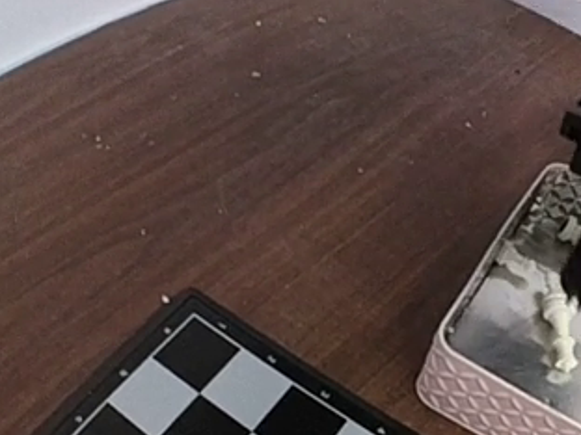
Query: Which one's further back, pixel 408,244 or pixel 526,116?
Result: pixel 526,116
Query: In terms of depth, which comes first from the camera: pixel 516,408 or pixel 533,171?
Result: pixel 516,408
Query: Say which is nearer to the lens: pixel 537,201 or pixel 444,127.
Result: pixel 537,201
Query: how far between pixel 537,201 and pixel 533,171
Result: approx. 53 mm
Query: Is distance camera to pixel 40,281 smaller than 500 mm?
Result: yep
